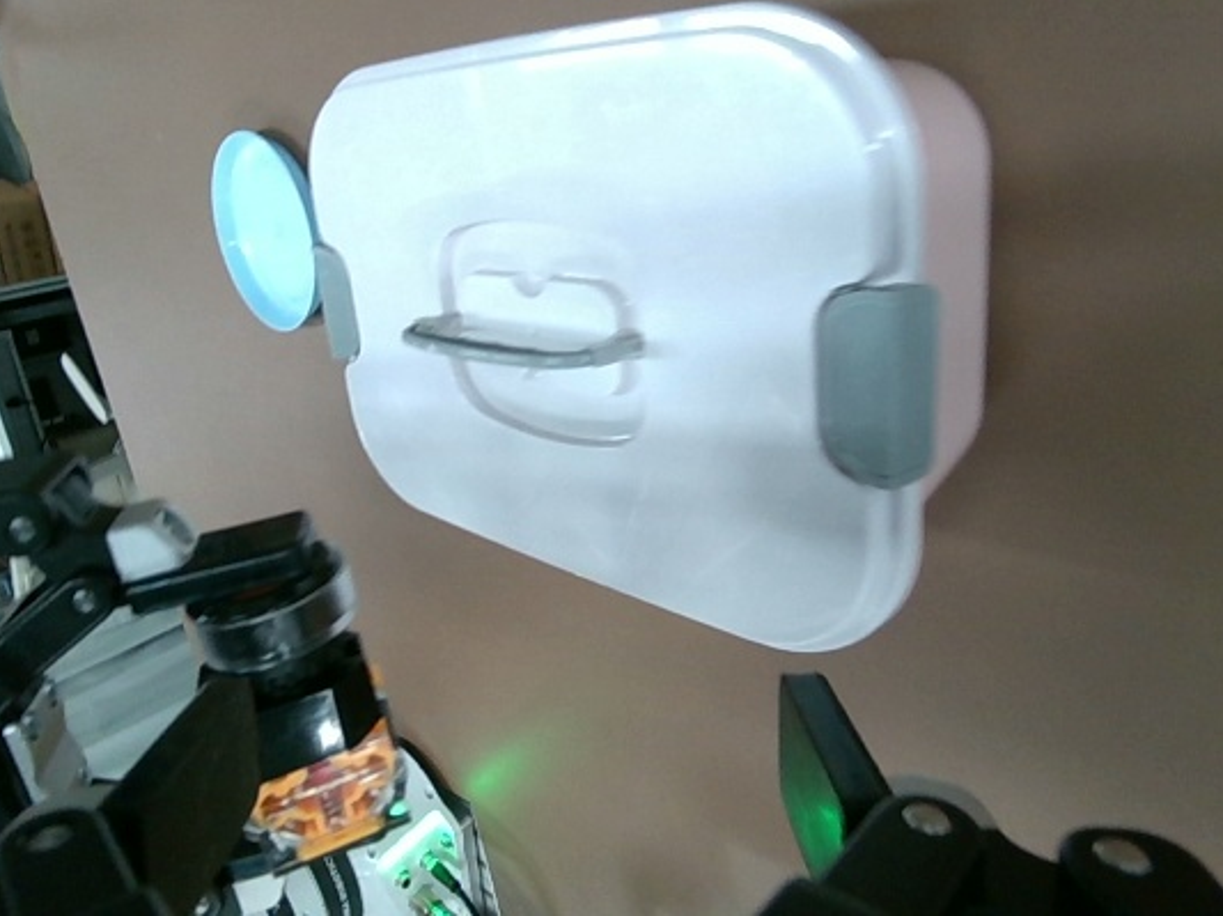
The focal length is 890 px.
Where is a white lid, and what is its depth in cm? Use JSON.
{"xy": [620, 216], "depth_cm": 33.5}
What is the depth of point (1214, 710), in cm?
38.3
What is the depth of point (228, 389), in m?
1.041
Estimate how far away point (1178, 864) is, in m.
0.093
